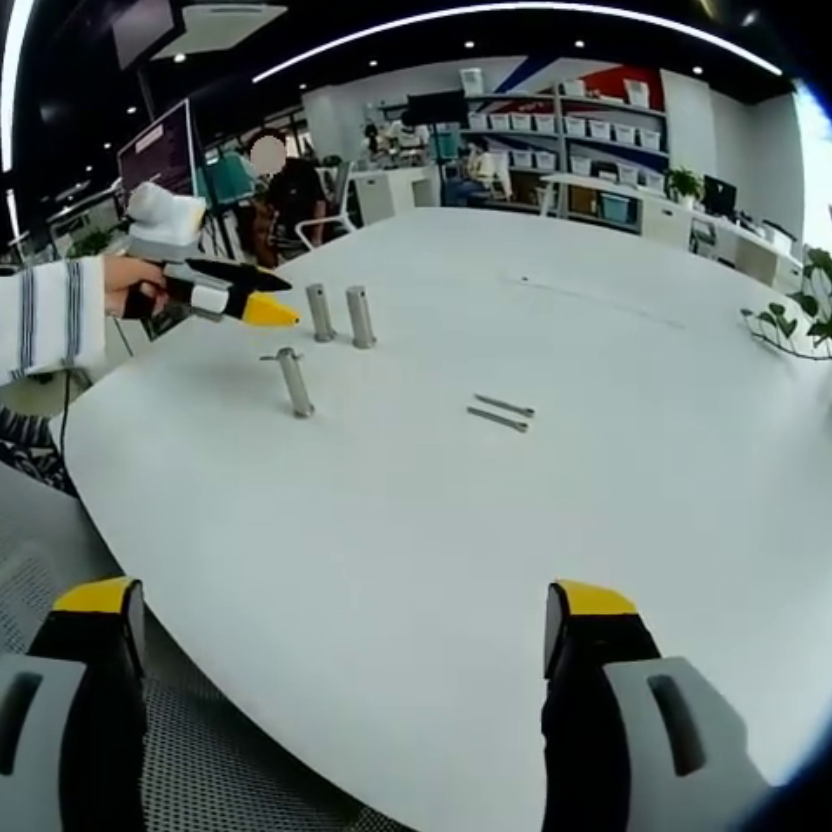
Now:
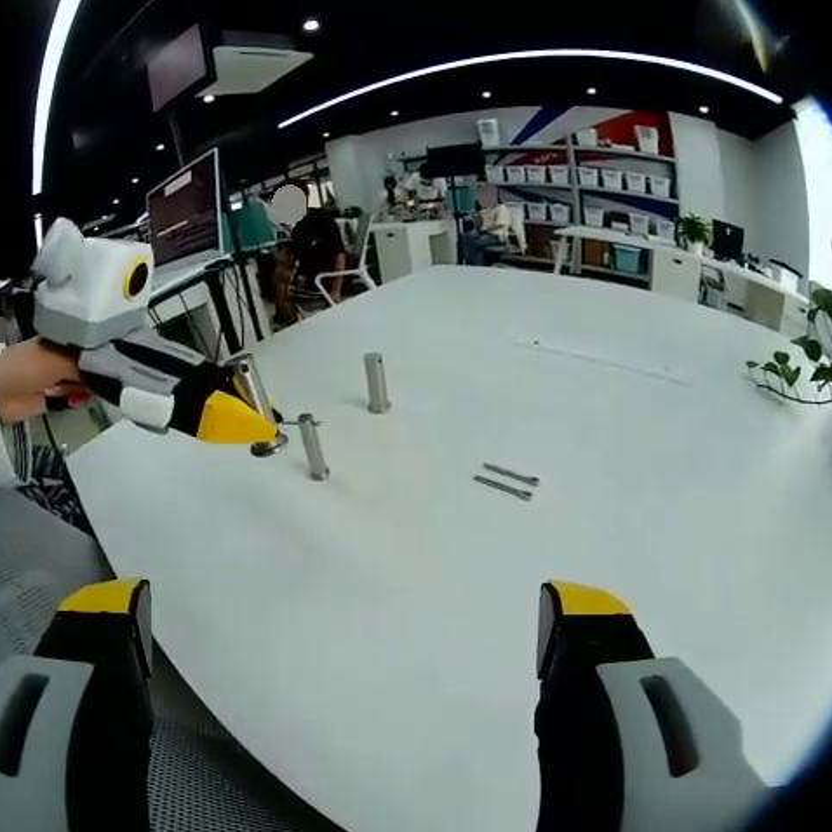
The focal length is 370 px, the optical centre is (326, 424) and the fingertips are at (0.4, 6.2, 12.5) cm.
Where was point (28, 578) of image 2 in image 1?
[19, 552]
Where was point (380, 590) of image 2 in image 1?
[371, 528]
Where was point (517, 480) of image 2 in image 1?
[512, 411]
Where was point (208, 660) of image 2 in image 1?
[198, 610]
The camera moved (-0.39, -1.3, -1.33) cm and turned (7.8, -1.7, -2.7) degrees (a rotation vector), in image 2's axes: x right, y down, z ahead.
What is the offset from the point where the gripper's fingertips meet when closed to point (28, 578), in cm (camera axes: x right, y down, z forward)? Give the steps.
Match in image 1: (19, 552)
Lens distortion: too large to triangulate
Depth by eye ≈ 19.6 cm
Right of the camera ≈ -23.0 cm
Down from the camera ≈ 11.9 cm
From the fingertips = (right, down, depth) - fingertips = (-23.0, 11.9, 19.6) - (0.4, 6.2, 12.5) = (-23.4, 5.7, 7.1) cm
Between the fingers? no
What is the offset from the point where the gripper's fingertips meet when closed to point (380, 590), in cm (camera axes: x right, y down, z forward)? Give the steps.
Match in image 1: (371, 528)
Lens distortion: small
Corrected for the turn = (371, 528) rotated by (-7.8, 1.7, 2.7) degrees = (378, 588)
Parallax in x = 378 - 380 = -2 px, too small to triangulate
Depth by eye ≈ 22.2 cm
Right of the camera ≈ 3.5 cm
Down from the camera ≈ 10.9 cm
From the fingertips = (right, down, depth) - fingertips = (3.5, 10.9, 22.2) - (0.4, 6.2, 12.5) = (3.1, 4.7, 9.7) cm
Between the fingers? no
